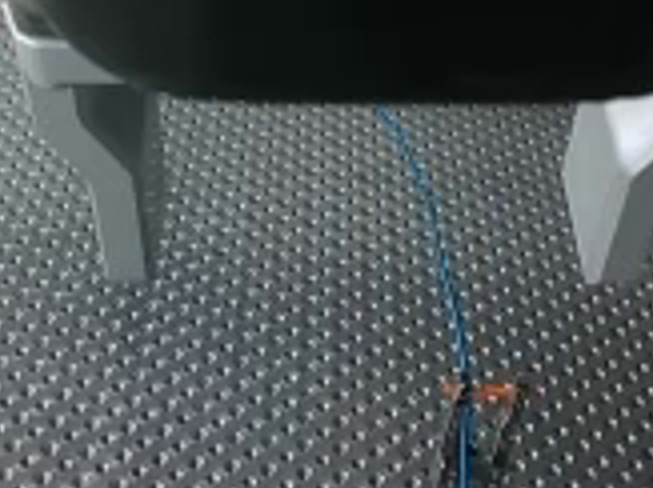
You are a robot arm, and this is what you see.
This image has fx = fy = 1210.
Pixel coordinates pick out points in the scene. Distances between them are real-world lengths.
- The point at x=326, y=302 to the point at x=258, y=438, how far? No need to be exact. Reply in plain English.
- Going straight from the point at x=326, y=302 to the point at x=258, y=438 covers 12 centimetres.
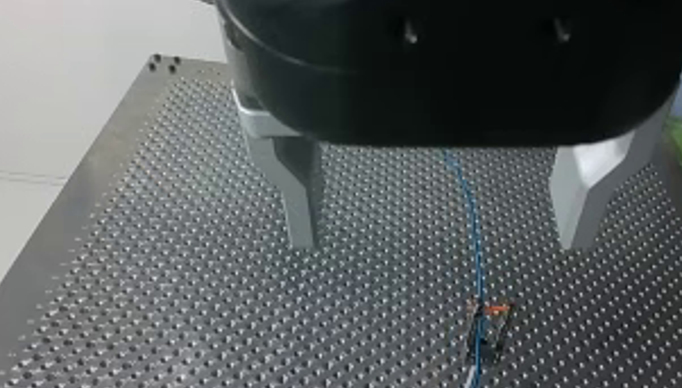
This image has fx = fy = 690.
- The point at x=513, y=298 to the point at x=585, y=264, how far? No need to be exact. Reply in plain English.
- Going straight from the point at x=513, y=298 to the point at x=585, y=264 covers 12 centimetres.
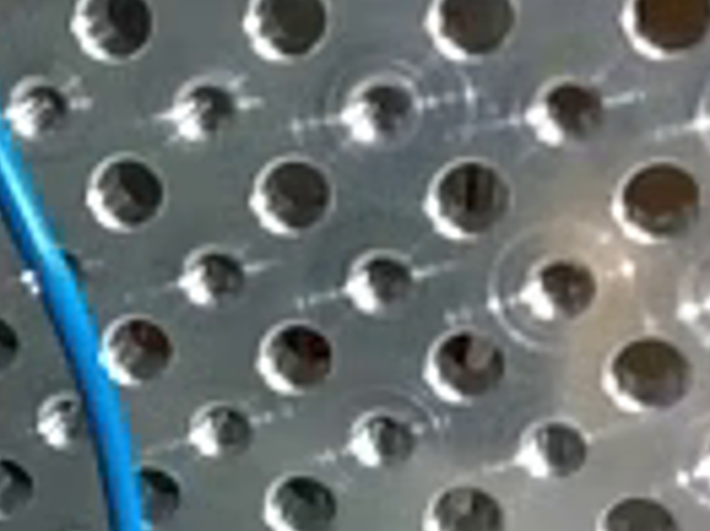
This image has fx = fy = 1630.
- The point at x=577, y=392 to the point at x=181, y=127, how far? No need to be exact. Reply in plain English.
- Going straight from the point at x=577, y=392 to the point at x=181, y=127 covers 6 centimetres.
